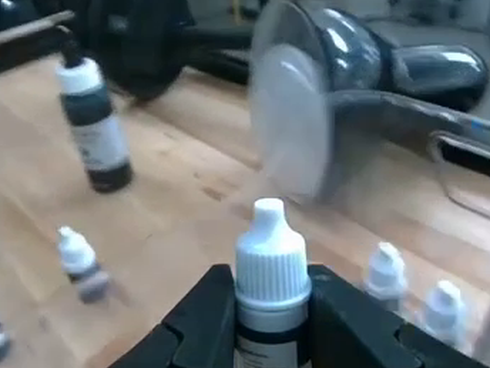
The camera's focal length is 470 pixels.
[INFO] the white cap seen at (272, 278) observed depth: 9.5 centimeters
[INFO] the white cap seen at (272, 278) est. width: 1.5 centimeters
[INFO] length estimate for the white cap seen at (272, 278): 2.3 centimeters
